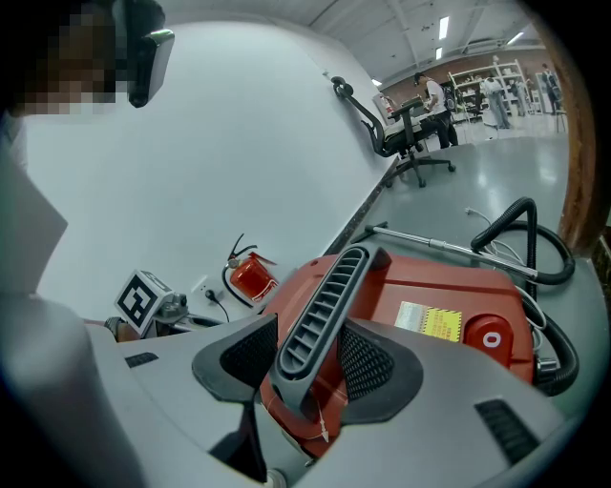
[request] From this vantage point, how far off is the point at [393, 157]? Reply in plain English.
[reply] About 63.6 inches from the camera.
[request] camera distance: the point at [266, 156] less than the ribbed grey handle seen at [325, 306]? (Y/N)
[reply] N.
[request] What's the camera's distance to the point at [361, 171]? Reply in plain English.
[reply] The point at [361, 171] sits about 43.2 inches away.
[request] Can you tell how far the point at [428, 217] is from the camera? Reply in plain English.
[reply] About 26.9 inches.
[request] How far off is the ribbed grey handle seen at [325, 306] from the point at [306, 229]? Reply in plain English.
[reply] 26.8 inches or so.
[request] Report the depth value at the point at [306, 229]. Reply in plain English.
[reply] I'd estimate 30.2 inches.
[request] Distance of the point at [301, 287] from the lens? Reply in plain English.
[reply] Roughly 6.5 inches.
